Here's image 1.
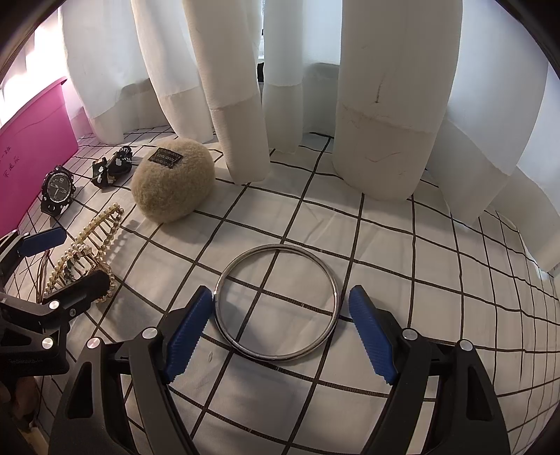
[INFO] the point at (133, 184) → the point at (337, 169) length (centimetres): 17.1
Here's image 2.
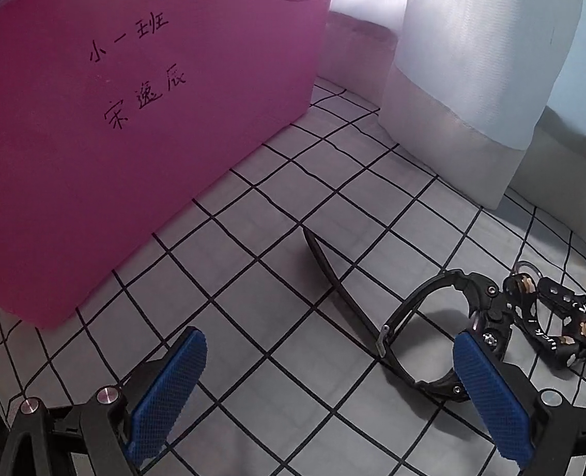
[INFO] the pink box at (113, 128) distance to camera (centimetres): 12.7
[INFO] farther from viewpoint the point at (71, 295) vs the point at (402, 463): point at (71, 295)
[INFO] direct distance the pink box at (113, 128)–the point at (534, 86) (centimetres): 23.8
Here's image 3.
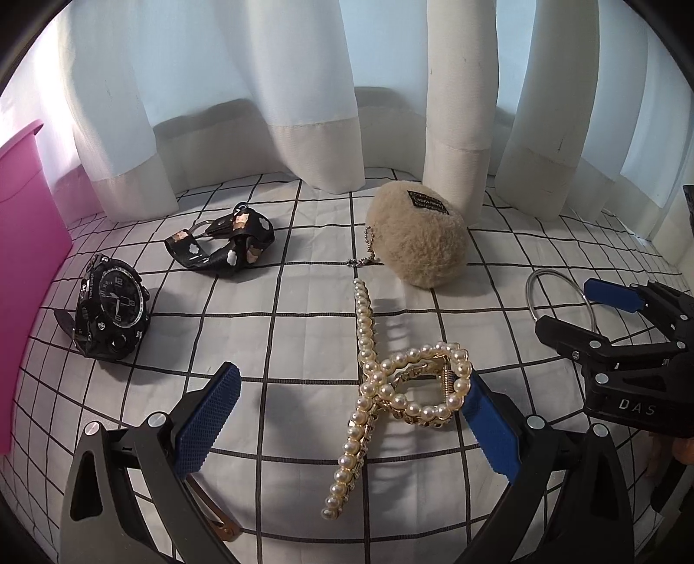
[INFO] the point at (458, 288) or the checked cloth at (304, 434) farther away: point at (458, 288)
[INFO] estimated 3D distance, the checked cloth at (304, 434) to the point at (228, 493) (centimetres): 4.9
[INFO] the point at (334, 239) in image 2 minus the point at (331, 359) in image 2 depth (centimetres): 4.4
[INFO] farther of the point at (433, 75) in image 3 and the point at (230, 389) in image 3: point at (433, 75) in image 3
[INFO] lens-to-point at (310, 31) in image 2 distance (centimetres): 20.0
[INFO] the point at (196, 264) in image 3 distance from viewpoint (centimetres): 15.8
